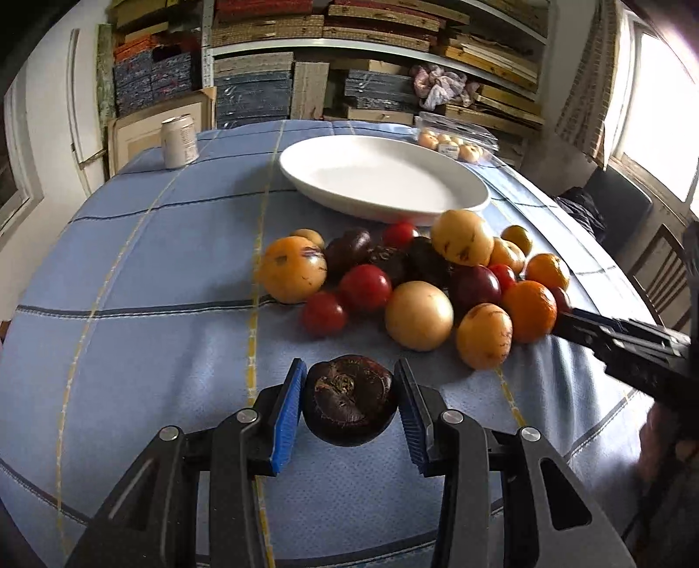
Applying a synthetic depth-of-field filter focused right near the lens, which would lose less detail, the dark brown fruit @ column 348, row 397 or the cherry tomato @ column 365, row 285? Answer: the dark brown fruit
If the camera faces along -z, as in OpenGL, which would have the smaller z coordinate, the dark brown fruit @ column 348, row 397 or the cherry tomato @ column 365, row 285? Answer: the cherry tomato
